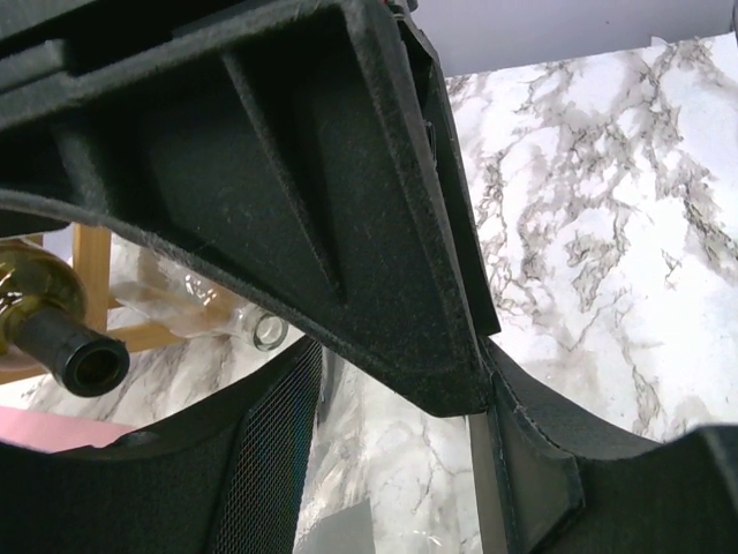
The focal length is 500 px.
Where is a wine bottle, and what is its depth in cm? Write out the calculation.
Location: (7, 297)
Edge pixels: (6, 370), (42, 250)
Apparent size = sqrt((42 - 6)^2 + (370 - 250)^2) = 125 px
Real size: about 7.0 cm
Distance = focal length * real size / apparent size = 500 * 7.0 / 125 = 28.0 cm
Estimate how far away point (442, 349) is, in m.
0.098
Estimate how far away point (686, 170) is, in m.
0.388
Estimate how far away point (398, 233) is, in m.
0.094
